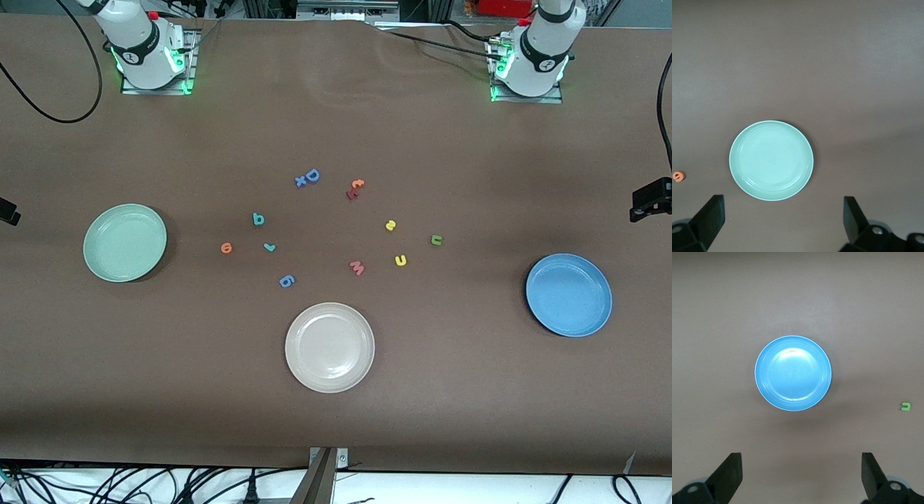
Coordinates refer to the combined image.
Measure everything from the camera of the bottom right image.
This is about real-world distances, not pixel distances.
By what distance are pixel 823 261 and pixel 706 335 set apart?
356mm

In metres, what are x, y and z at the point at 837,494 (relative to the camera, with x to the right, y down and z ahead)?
(0.118, 0.351, 0.598)

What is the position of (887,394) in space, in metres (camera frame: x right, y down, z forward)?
(0.247, 0.045, 0.545)

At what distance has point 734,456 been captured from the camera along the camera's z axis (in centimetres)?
14.4

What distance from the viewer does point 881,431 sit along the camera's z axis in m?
0.561

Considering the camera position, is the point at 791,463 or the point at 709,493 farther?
the point at 791,463

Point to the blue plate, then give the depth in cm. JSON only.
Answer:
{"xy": [793, 372], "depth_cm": 54.8}

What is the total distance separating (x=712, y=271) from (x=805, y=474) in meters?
0.602

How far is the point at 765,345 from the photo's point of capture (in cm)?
54.6

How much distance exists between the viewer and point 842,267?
0.505 meters

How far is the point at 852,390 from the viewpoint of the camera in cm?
54.9

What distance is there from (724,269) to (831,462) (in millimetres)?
594

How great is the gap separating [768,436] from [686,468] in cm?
26.0

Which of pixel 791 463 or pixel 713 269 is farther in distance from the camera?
pixel 791 463

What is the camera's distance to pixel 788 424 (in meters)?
0.574

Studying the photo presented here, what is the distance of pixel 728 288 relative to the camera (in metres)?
0.531

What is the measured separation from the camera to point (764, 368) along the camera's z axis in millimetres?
544

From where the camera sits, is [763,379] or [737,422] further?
[737,422]
